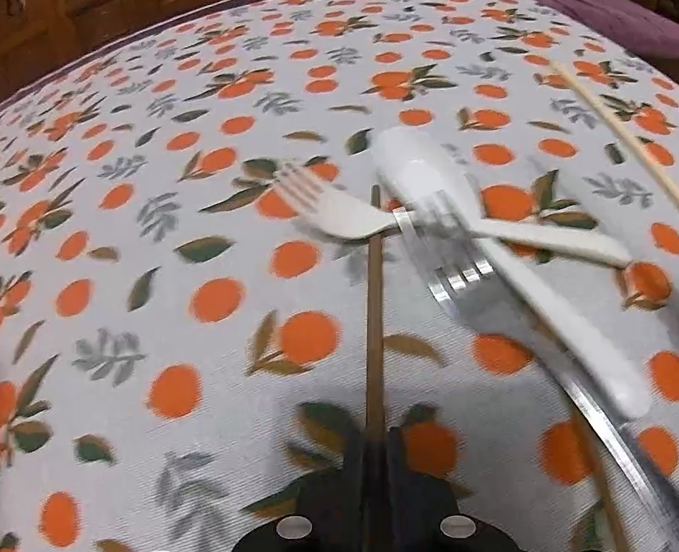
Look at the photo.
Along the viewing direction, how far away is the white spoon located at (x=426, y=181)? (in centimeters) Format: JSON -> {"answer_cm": 18.0}
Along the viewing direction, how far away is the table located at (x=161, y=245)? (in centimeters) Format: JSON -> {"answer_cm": 19.2}
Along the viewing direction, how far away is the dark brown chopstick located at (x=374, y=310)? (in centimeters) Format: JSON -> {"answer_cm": 15.6}
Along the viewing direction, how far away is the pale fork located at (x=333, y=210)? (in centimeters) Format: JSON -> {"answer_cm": 18.8}
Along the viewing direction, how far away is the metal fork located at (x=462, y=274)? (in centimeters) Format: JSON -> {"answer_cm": 15.7}
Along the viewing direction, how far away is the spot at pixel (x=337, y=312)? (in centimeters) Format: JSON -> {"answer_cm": 15.7}
